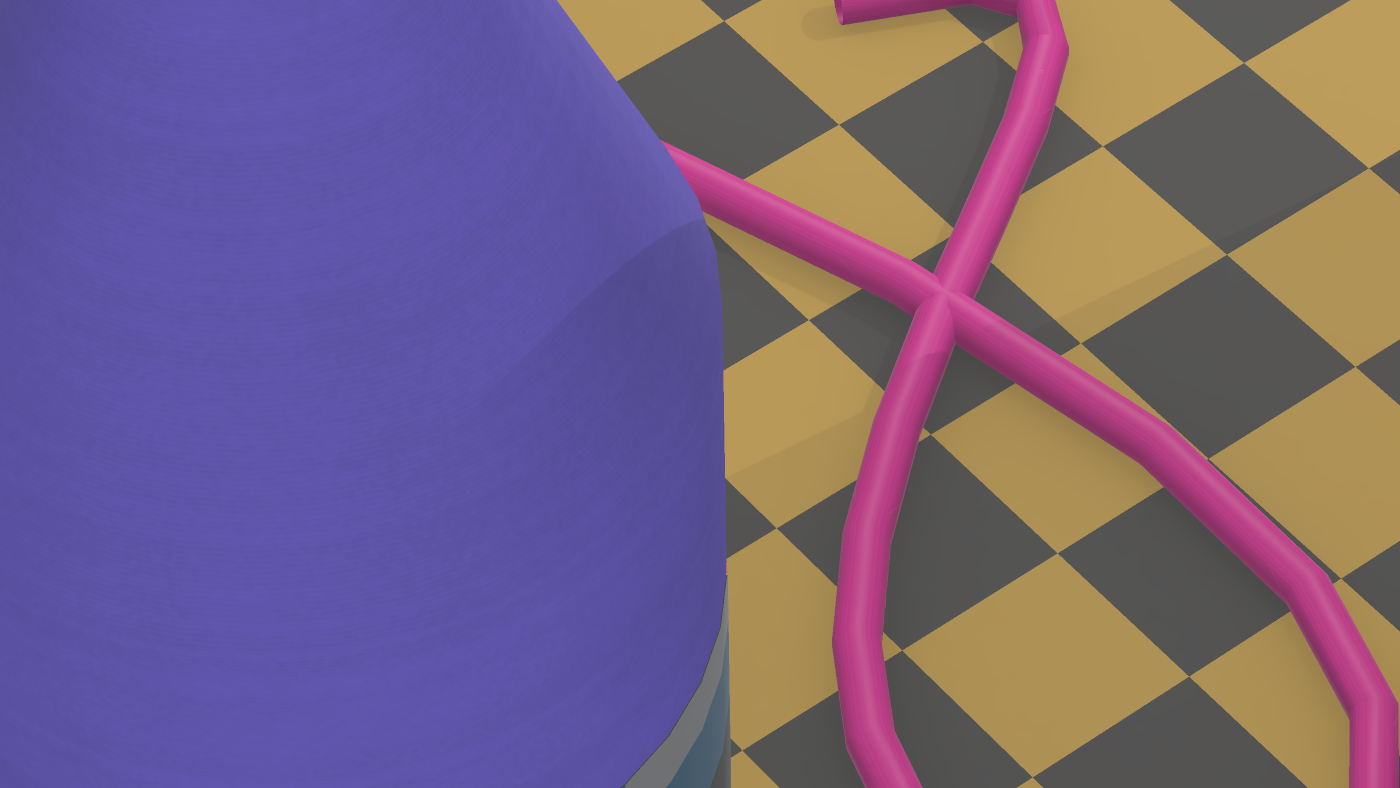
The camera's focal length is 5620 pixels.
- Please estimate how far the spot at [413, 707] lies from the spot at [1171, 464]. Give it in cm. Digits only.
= 25.5
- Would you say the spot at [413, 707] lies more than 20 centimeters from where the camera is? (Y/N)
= Y.
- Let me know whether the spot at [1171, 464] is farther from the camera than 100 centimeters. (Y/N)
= N.
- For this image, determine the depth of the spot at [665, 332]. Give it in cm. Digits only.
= 47.5
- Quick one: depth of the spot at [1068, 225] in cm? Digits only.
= 74.7
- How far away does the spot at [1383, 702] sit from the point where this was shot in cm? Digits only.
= 68.5
